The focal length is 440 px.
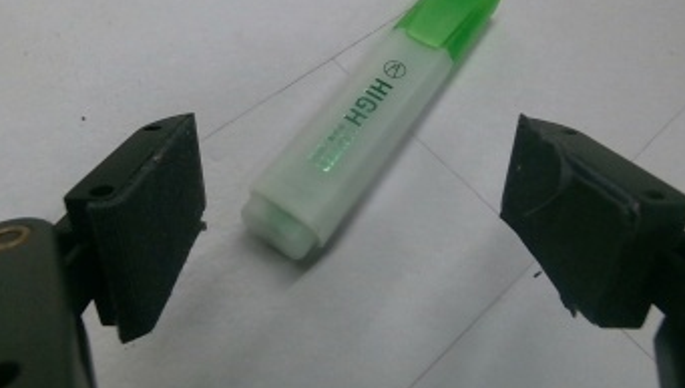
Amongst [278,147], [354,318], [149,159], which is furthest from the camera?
[278,147]

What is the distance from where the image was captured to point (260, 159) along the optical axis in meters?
0.135

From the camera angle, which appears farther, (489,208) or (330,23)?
(330,23)

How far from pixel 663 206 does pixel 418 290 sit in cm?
6.4

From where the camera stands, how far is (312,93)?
147 millimetres

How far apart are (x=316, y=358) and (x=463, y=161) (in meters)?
0.074

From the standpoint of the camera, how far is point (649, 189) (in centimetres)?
7.3

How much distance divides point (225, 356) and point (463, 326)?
6.2 centimetres

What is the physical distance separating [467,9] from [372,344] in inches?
4.40

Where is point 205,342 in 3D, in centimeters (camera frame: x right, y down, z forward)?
(-3.5, 3.8, 11.1)

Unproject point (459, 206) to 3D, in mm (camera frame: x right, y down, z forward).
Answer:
(35, 4, 132)

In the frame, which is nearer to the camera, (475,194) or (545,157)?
(545,157)

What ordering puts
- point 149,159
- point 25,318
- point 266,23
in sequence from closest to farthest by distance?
1. point 25,318
2. point 149,159
3. point 266,23

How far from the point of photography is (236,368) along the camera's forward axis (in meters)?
0.109

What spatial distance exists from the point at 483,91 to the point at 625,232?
89mm

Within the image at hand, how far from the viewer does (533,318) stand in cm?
11.9

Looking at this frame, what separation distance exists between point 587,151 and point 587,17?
111 mm

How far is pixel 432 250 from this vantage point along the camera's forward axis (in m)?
0.126

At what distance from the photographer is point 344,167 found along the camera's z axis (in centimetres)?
11.9

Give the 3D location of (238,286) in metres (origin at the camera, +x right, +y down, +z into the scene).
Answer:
(-0.028, 0.025, 0.118)

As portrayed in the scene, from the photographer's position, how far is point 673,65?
0.526 feet

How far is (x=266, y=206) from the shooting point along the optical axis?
114 mm

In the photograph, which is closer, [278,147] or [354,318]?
[354,318]
